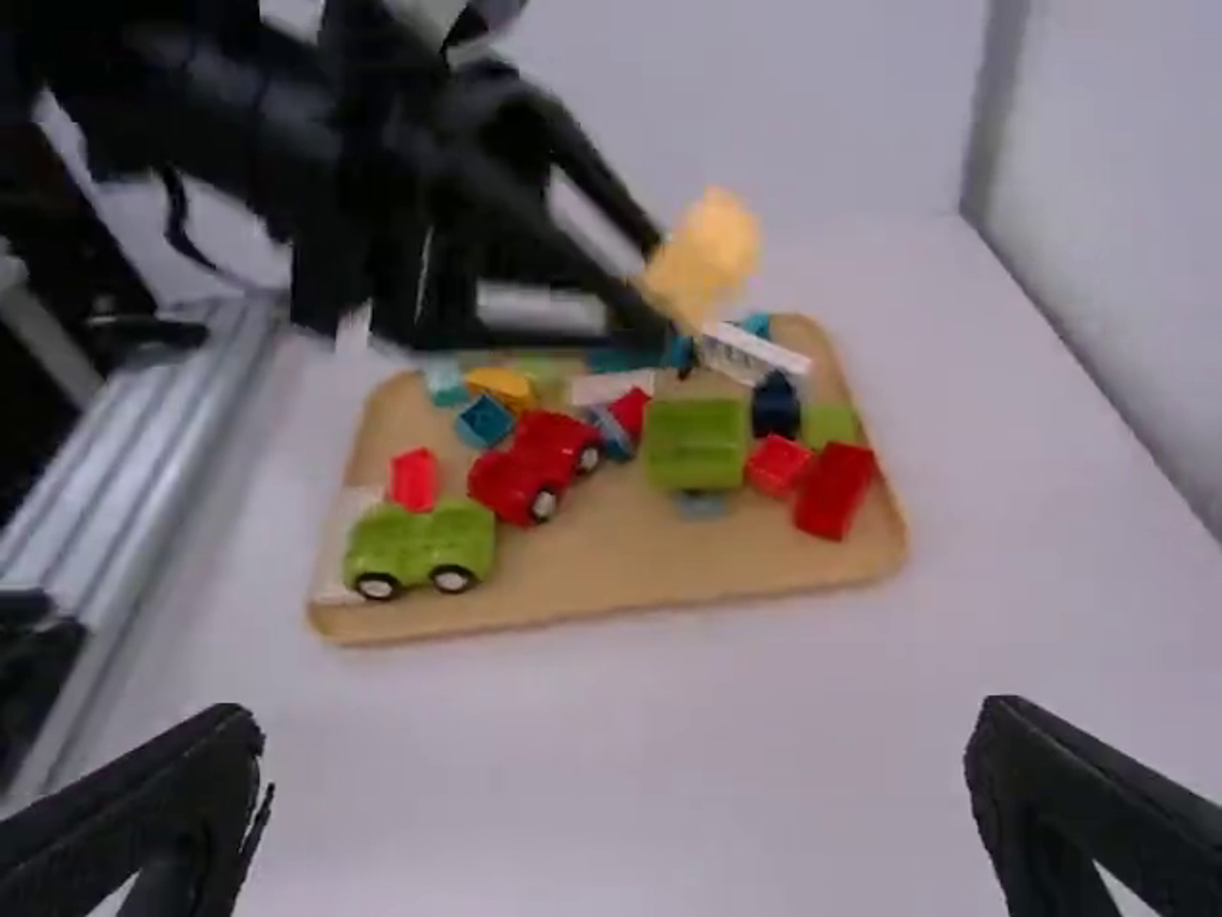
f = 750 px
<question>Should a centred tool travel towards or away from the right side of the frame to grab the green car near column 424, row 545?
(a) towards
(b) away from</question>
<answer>b</answer>
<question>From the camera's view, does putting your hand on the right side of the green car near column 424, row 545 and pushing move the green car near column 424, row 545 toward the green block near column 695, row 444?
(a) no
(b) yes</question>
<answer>a</answer>
